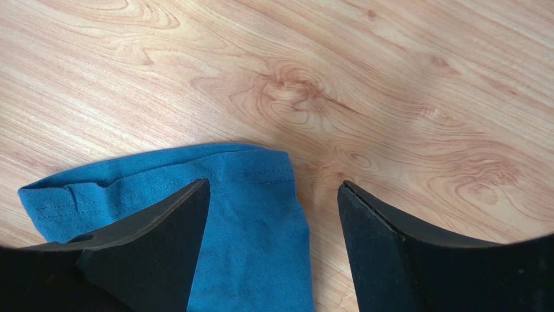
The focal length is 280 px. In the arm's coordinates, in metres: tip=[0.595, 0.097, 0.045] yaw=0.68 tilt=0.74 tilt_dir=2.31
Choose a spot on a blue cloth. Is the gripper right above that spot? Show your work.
Blue cloth: pixel (252, 276)
Where the gripper would land: (274, 179)
Gap right in the image ≈ -0.015 m
Gap up in the image ≈ -0.066 m
Image right, in the arm's axes = (cos(yaw), sin(yaw)) = (cos(0.68), sin(0.68)) = (0.778, 0.629)
Image up, in the arm's axes = (-sin(yaw), cos(yaw)) = (-0.629, 0.778)
Move = gap right × image right + gap up × image up = -0.015 × (0.778, 0.629) + (-0.066) × (-0.629, 0.778) = (0.030, -0.061) m
Target = tip + move = (0.595, 0.097) + (0.030, -0.061) = (0.625, 0.036) m
Length of the move = √(0.030² + (-0.061)²) = 0.068 m
Lined up (within 0.02 m)? 0.068 ≥ 0.02, so no
